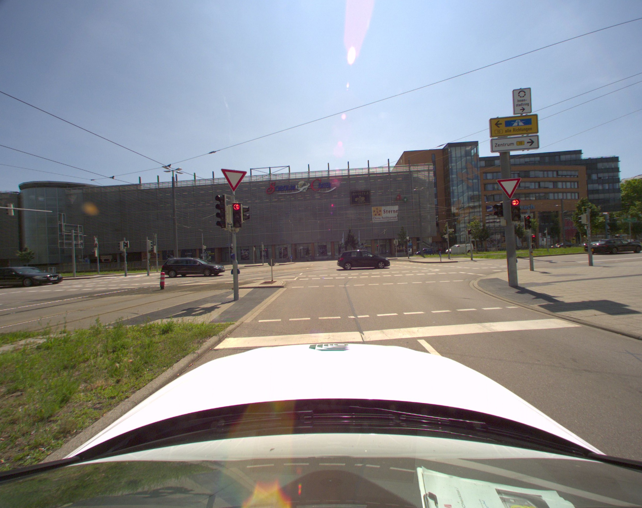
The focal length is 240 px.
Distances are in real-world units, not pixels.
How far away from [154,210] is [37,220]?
33.3 meters

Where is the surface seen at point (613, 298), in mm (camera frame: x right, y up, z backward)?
(7319, -1144, -6095)

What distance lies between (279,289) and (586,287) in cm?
1077

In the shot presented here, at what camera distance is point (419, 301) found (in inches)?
280

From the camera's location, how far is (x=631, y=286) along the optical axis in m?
7.40

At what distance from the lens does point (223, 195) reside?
783 cm

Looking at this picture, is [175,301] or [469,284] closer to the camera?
[175,301]

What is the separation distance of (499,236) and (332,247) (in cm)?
4733

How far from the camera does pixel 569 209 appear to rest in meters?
69.2

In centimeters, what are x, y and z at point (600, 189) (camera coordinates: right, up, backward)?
(8449, 1924, -7389)

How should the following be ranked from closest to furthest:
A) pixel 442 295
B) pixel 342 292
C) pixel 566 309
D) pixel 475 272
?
1. pixel 566 309
2. pixel 442 295
3. pixel 342 292
4. pixel 475 272

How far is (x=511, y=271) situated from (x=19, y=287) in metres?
31.2

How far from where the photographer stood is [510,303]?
261 inches

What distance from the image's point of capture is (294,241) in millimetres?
64305

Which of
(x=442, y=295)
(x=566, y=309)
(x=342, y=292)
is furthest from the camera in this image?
(x=342, y=292)

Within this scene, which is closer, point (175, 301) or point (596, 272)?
point (175, 301)

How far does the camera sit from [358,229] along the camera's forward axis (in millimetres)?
63364

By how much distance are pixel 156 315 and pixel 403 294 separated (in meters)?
7.36

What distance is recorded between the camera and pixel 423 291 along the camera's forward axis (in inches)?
344

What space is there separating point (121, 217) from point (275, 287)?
80.9 m

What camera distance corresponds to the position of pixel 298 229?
6423 centimetres

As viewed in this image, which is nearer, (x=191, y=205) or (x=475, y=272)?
(x=475, y=272)

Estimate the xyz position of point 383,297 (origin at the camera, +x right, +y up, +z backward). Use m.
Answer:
(1.90, -1.46, -7.85)
